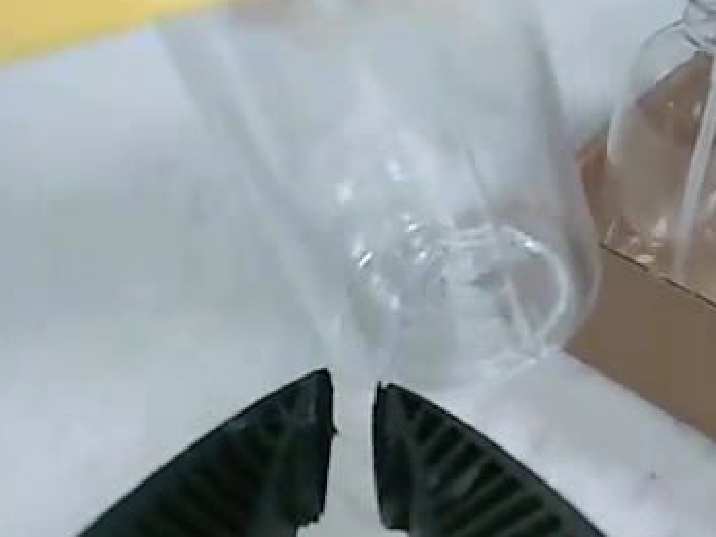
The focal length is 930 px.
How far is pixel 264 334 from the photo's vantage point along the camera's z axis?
0.28 meters

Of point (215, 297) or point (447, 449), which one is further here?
point (215, 297)

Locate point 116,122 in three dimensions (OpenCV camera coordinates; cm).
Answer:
(-9.2, -5.6, 36.0)

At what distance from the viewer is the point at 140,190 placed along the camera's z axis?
0.33m

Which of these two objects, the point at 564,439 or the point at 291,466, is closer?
the point at 291,466

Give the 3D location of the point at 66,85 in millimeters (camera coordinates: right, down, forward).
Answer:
(-117, -73, 379)

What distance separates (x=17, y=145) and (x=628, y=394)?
0.783ft

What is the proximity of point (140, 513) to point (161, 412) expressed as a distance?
168mm

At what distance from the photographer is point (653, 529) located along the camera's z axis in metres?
0.24

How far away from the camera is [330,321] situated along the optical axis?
287mm

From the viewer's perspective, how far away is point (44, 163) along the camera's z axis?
0.34 m

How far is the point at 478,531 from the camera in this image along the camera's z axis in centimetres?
9.9

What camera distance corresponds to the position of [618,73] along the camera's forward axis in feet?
1.22

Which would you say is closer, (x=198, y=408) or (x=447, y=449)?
(x=447, y=449)

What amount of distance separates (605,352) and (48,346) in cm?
16.6

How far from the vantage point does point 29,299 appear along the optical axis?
300 mm

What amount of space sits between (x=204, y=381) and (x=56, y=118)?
0.481 ft

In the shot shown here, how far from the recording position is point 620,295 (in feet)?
0.80

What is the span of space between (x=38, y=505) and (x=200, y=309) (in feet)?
0.24

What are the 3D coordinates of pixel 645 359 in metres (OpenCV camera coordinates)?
(0.078, 0.025, 0.250)
